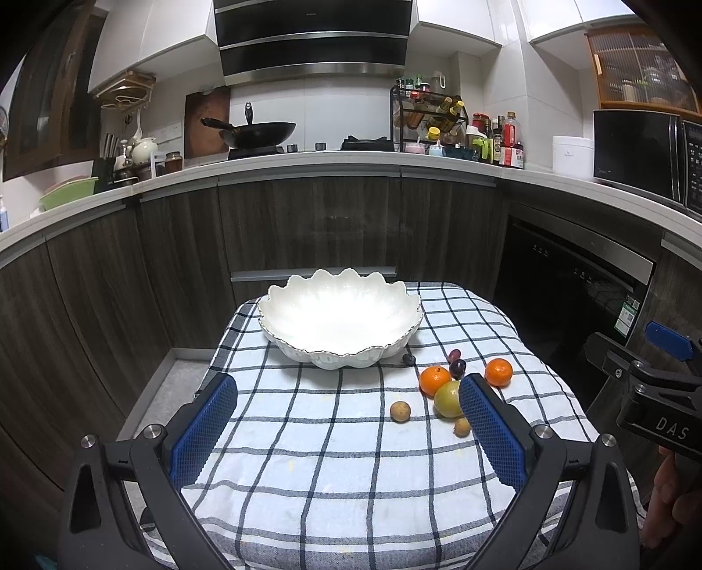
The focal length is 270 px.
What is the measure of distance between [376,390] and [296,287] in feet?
0.904

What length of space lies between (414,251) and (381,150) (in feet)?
1.324

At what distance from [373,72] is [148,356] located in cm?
160.9

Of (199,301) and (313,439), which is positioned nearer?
(313,439)

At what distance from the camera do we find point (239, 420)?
30.4 centimetres

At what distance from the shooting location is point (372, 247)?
0.875 m

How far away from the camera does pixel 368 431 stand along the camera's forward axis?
0.983 feet

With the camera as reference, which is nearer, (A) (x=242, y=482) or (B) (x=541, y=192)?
(A) (x=242, y=482)

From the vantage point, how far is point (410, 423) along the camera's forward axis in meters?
0.308

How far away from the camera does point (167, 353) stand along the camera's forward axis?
0.992m

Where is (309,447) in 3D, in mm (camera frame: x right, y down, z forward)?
(-44, 173, 277)

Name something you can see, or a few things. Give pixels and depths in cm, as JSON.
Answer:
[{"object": "wok", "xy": [259, 132], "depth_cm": 82.7}, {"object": "green fruit", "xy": [446, 399], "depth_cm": 29.8}, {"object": "spice rack", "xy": [428, 119], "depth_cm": 101.1}, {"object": "white scalloped bowl", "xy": [342, 322], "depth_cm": 51.1}, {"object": "checked cloth", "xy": [334, 474], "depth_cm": 24.5}]

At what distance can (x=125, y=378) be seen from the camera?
674mm

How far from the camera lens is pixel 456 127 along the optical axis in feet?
3.337

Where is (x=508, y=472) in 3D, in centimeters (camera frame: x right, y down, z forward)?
(5.0, 5.4, 6.0)

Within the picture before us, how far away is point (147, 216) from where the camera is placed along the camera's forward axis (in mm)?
751

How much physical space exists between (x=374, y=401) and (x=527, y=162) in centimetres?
105.1

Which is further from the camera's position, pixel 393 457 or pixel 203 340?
pixel 203 340
